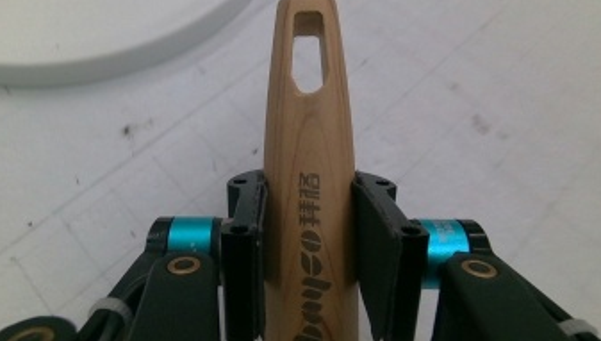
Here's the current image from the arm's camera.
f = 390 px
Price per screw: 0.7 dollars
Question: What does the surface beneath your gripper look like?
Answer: A whitish surface with faint lines and smudges

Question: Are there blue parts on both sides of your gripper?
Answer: Yes, there is a shiny blue part on each side of the gripper.

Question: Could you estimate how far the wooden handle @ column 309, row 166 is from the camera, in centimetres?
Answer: 8.5 centimetres

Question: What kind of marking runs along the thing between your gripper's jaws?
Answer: Dark printed lettering

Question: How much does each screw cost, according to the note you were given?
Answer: Each screw costs 0.7 dollars.

